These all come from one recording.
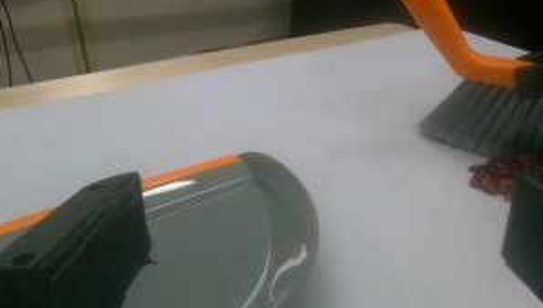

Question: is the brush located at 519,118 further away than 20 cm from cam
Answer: Yes.

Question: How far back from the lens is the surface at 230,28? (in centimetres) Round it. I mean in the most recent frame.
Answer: 164 cm.

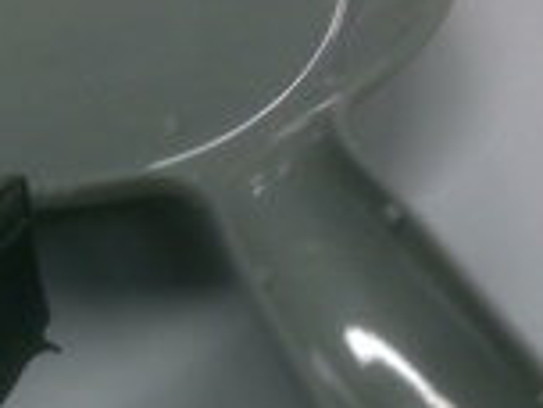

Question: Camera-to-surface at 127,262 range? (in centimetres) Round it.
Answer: 15 cm.

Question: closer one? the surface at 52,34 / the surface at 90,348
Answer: The surface at 90,348.

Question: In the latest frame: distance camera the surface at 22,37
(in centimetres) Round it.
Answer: 18 cm.

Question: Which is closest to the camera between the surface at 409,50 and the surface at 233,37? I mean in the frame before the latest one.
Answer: The surface at 409,50.

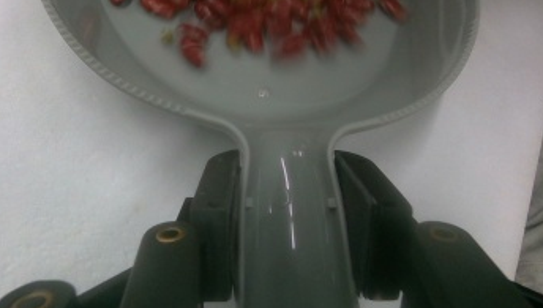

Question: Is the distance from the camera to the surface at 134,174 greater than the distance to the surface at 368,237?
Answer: Yes.

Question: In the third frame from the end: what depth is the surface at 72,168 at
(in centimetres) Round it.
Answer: 28 cm.

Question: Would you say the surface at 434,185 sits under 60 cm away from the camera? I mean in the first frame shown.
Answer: Yes.

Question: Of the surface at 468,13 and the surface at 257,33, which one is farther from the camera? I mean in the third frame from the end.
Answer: The surface at 257,33.

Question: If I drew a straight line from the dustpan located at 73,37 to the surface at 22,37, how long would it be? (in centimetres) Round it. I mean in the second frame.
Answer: 1 cm.

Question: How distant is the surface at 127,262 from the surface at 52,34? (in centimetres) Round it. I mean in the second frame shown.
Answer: 6 cm.

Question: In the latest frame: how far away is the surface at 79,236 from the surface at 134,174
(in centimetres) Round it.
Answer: 3 cm.

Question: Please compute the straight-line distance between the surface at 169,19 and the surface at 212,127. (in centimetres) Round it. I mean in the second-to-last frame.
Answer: 3 cm.

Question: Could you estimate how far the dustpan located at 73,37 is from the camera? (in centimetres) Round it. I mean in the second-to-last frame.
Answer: 18 cm.

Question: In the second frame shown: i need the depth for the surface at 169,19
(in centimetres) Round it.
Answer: 18 cm.

